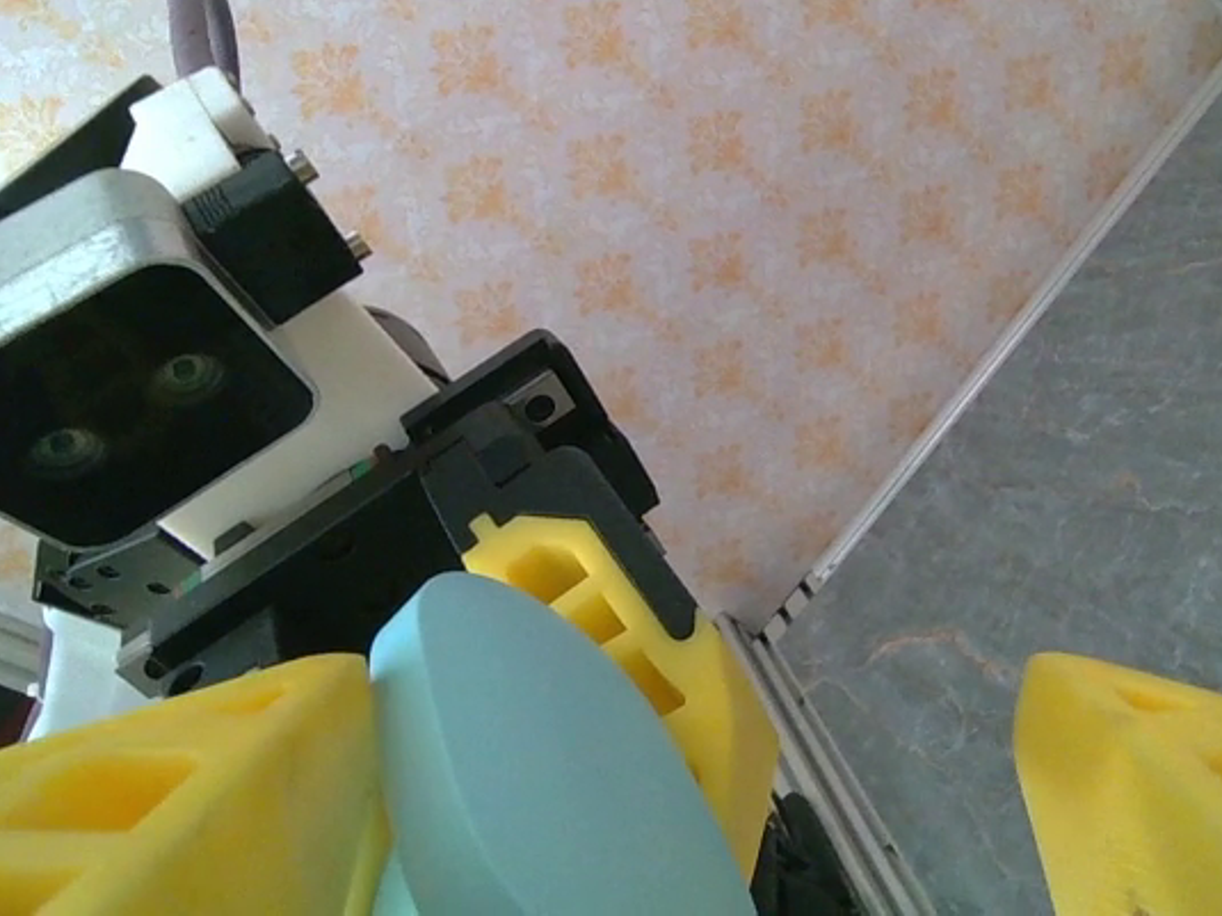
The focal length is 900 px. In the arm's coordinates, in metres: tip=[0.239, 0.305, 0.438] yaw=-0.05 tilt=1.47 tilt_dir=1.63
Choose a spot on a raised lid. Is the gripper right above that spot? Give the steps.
Raised lid: pixel (528, 766)
Where the gripper would land: below the picture
Offset right in the picture ≈ -0.011 m
Offset up in the picture ≈ -0.008 m, after correcting for the viewing angle (in raw pixels, the point is above the landing spot)
Picture right, in the arm's axes = (cos(yaw), sin(yaw)) = (cos(-0.05), sin(-0.05)) = (0.999, -0.050)
Picture up, in the arm's axes = (-sin(yaw), cos(yaw)) = (0.050, 0.999)
Move = offset right * picture right + offset up * picture up = -0.011 * (0.999, -0.050) + (-0.008) * (0.050, 0.999) = (-0.011, -0.007) m
Target = tip + move = (0.239, 0.305) + (-0.011, -0.007) = (0.228, 0.298) m
Distance to move = sqrt((-0.011)^2 + (-0.007)^2) = 0.013 m
Lined up (within 0.02 m)? 0.013 < 0.02, so yes
